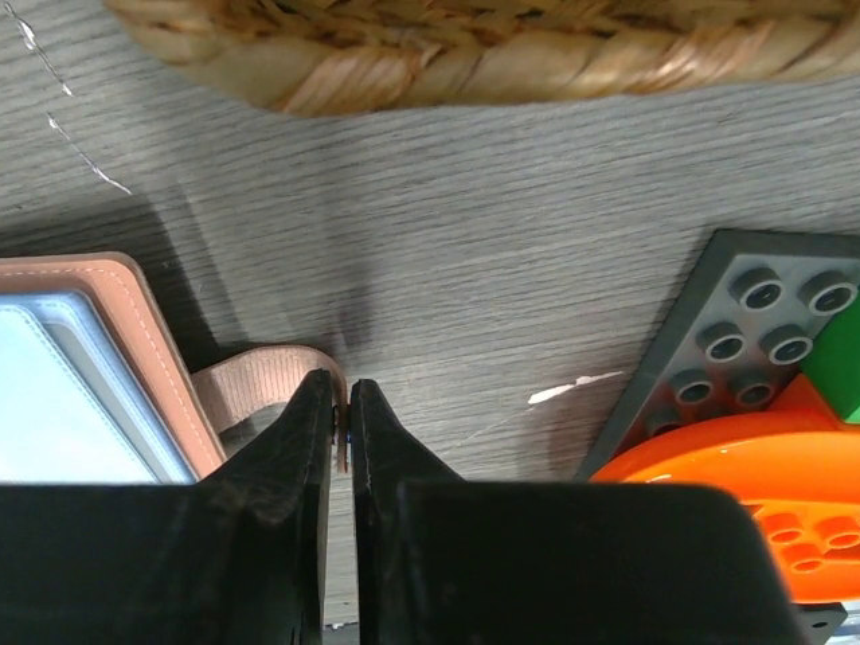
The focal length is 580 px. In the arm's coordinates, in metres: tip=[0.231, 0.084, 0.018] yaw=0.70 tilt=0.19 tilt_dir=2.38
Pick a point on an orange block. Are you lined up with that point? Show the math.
Orange block: at (788, 457)
Going straight down, the gripper lands at: (343, 363)
Error right in the image ≈ 0.111 m
Error up in the image ≈ -0.008 m
Image right, in the arm's axes = (cos(yaw), sin(yaw)) = (cos(0.70), sin(0.70)) = (0.765, 0.644)
Image up, in the arm's axes = (-sin(yaw), cos(yaw)) = (-0.644, 0.765)
Move = error right · image right + error up · image up = 0.111 · (0.765, 0.644) + (-0.008) · (-0.644, 0.765) = (0.090, 0.065) m
Goal = tip + move = (0.231, 0.084) + (0.090, 0.065) = (0.321, 0.149) m
Length of the move = √(0.090² + 0.065²) = 0.111 m
Lined up (within 0.02 m)? 0.111 ≥ 0.02, so no
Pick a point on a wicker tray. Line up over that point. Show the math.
Wicker tray: at (313, 57)
Going straight down, the gripper lands at: (343, 363)
Error right in the image ≈ 0.000 m
Error up in the image ≈ 0.097 m
Image right, in the arm's axes = (cos(yaw), sin(yaw)) = (cos(0.70), sin(0.70)) = (0.765, 0.644)
Image up, in the arm's axes = (-sin(yaw), cos(yaw)) = (-0.644, 0.765)
Move = error right · image right + error up · image up = 0.000 · (0.765, 0.644) + 0.097 · (-0.644, 0.765) = (-0.062, 0.074) m
Goal = tip + move = (0.231, 0.084) + (-0.062, 0.074) = (0.169, 0.158) m
Length of the move = √((-0.062)² + 0.074²) = 0.097 m
Lined up before moving (within 0.02 m)? 0.097 ≥ 0.02, so no
